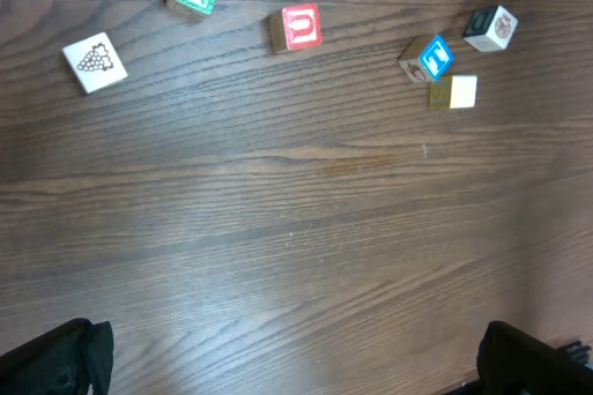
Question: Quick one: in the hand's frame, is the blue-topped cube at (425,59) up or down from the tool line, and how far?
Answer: Up 4.5 centimeters.

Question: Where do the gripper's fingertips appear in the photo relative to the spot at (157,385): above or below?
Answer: Above.

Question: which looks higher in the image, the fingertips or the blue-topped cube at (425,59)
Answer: The blue-topped cube at (425,59).

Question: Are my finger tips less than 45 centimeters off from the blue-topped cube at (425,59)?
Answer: Yes.

